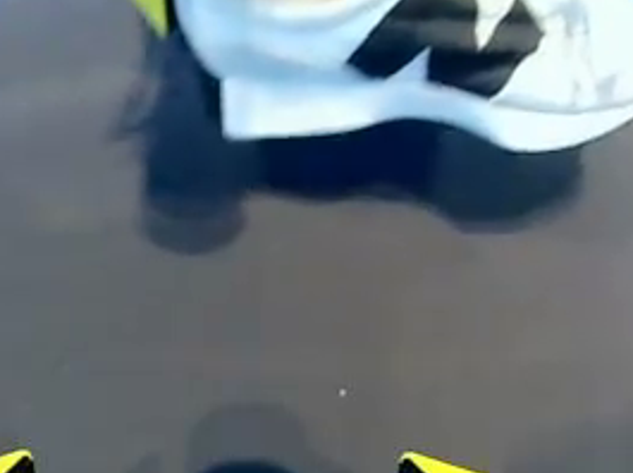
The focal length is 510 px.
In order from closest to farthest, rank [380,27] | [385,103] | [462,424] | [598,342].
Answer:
[380,27], [385,103], [462,424], [598,342]

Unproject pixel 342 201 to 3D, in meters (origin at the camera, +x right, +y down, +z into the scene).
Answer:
(0.017, -0.022, 0.326)

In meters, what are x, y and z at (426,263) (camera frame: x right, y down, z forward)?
(0.070, 0.016, 0.316)

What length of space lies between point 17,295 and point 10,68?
207 mm

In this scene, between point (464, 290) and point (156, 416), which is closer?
point (156, 416)

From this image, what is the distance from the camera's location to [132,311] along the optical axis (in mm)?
282

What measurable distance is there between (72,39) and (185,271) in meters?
0.24

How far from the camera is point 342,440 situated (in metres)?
0.27

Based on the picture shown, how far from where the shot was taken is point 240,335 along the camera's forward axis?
28.4 cm

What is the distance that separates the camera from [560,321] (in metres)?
0.31

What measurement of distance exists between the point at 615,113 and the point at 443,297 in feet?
0.51

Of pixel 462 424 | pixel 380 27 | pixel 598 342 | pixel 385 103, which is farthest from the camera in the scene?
pixel 598 342

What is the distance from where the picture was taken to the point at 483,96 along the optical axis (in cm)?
24.0

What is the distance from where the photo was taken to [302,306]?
296mm

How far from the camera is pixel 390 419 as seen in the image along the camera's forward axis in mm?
275

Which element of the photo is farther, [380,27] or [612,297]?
[612,297]

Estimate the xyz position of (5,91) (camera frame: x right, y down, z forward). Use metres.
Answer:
(-0.243, -0.124, 0.338)

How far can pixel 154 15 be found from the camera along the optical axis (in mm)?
238

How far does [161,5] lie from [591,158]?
0.34 metres

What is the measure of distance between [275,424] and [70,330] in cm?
13.5

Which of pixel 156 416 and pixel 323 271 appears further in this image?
pixel 323 271

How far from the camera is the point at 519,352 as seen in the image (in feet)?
0.98

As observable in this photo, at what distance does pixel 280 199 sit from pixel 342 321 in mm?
87
